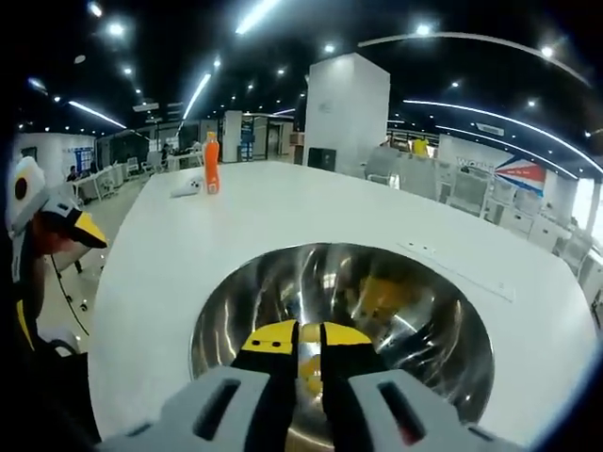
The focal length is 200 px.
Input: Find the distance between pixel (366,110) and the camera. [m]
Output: 2.695 meters.
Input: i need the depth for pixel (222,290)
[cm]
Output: 12.7 centimeters.
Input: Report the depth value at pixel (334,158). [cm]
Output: 286.3 centimeters.
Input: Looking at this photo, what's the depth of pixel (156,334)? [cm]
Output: 15.0 centimeters.
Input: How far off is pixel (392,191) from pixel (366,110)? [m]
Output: 2.519 meters.
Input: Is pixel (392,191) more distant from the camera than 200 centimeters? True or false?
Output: False.
